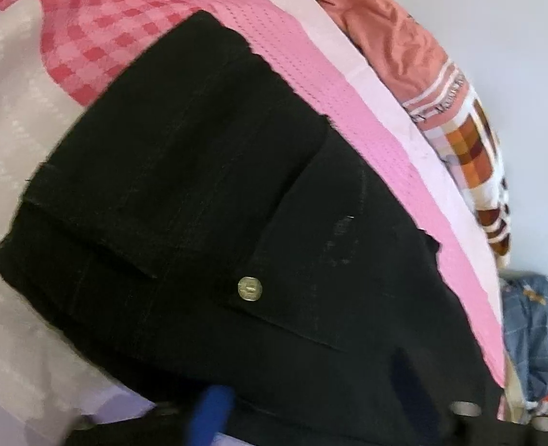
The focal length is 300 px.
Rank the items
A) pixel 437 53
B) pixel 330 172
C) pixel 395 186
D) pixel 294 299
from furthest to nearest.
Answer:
pixel 437 53 → pixel 395 186 → pixel 330 172 → pixel 294 299

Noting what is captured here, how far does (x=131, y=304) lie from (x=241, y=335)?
52 millimetres

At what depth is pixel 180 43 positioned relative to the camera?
12.6cm

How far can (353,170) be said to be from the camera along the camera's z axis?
0.194m

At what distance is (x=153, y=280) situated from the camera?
101mm

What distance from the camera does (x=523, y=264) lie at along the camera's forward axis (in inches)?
36.69

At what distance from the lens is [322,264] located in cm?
16.9

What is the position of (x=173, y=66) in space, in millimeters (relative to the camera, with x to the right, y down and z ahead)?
(-49, -75, 121)

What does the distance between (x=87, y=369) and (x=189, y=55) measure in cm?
14.9

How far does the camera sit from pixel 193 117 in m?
0.123

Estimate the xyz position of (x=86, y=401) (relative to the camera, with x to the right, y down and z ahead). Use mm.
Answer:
(-82, 68, 89)

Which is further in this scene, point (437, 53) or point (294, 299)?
point (437, 53)

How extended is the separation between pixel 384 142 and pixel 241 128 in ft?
1.000

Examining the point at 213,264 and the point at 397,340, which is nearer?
the point at 213,264

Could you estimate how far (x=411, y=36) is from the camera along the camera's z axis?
45.2 cm

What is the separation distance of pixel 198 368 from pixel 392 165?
0.360 metres

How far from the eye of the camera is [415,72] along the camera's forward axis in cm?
47.4

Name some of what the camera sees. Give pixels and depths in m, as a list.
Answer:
- orange checked pillow (414, 56): 0.467 m
- metal button (251, 290): 0.131 m
